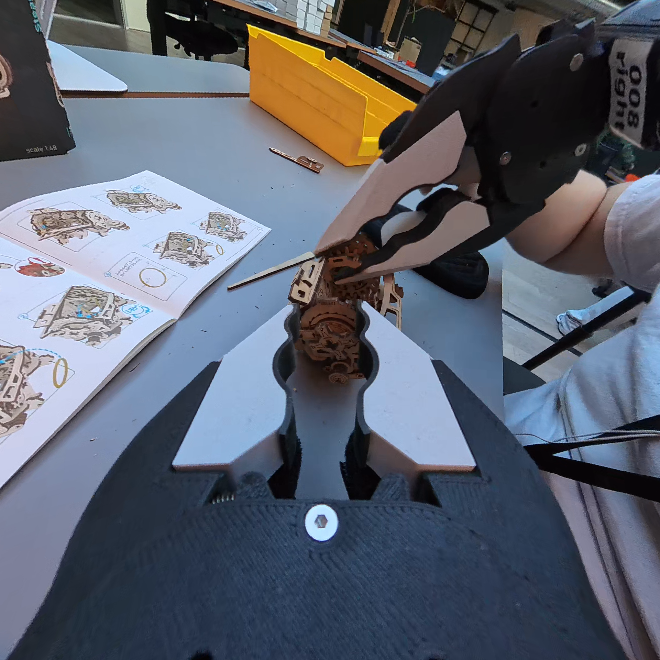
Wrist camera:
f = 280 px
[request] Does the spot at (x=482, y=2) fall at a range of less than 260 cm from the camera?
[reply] no
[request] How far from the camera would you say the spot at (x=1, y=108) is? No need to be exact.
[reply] 21 cm, roughly.
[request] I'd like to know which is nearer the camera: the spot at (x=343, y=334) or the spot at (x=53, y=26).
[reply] The spot at (x=343, y=334), by the look of it.
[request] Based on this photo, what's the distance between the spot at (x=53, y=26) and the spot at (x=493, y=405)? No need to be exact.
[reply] Somewhere around 454 cm.
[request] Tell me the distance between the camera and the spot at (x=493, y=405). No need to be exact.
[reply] 24 cm, roughly.
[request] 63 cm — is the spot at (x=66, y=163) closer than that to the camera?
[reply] yes
